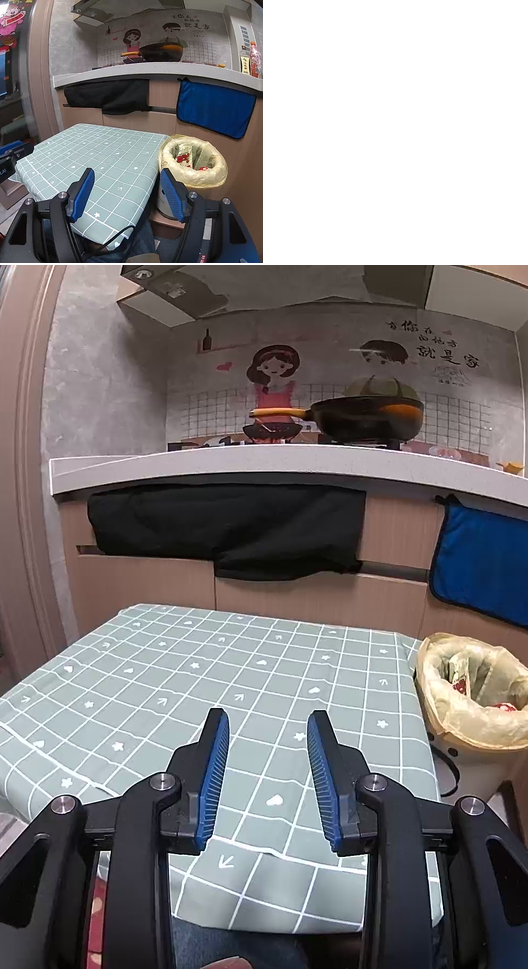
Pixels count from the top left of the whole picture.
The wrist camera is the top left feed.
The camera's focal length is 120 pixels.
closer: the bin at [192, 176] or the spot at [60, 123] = bin at [192, 176]
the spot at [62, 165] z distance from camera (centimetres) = 39
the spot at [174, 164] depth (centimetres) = 36
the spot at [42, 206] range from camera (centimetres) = 6
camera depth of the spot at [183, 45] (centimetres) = 81
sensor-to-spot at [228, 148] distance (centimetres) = 46
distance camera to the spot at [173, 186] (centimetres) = 8
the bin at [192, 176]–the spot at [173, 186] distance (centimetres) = 28
